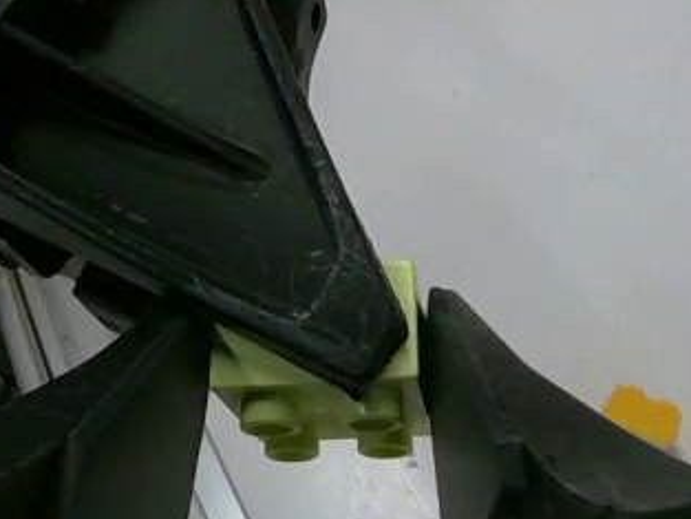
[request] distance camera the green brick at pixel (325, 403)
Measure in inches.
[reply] 5 inches
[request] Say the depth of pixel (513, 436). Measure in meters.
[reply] 0.09 meters
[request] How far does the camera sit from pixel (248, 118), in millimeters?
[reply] 139 millimeters
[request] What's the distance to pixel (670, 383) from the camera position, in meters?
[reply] 0.43 meters
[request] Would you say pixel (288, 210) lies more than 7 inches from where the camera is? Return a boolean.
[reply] false
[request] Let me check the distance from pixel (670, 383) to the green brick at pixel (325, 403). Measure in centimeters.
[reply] 34 centimeters
